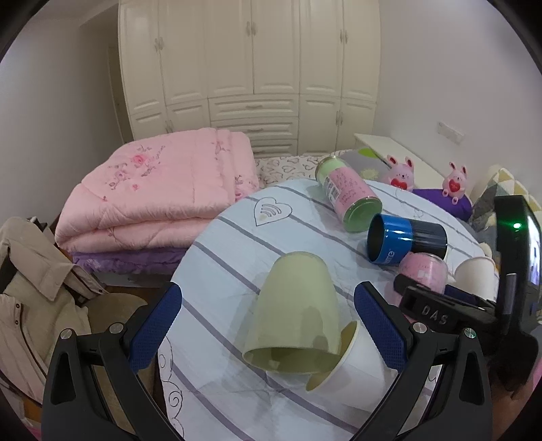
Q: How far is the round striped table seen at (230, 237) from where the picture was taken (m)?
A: 0.290 m
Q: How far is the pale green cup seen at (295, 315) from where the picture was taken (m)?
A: 0.134 m
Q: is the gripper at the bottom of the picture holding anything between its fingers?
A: no, its two dark fingers are spread open and don't seem to be holding anything.
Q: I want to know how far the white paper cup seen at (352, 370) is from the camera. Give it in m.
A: 0.103 m
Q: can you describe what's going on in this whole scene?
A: it's a bedroom-like room with a striped table in front, holding a few cups, a dark can and a pink and green container. behind it there's a folded pink quilt and tall cream cabinets, with some beige fabric off to the left. two dark gripper fingers reach in from the bottom, and there's another black mechanical device on the right.
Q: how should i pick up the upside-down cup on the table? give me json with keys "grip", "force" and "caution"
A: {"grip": "close the jaws on opposite sides of the cup, around the middle", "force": "light, since it looks thin enough to crush", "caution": "lift straight up first so it doesn't knock the things beside it"}
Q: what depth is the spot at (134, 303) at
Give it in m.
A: 0.483 m
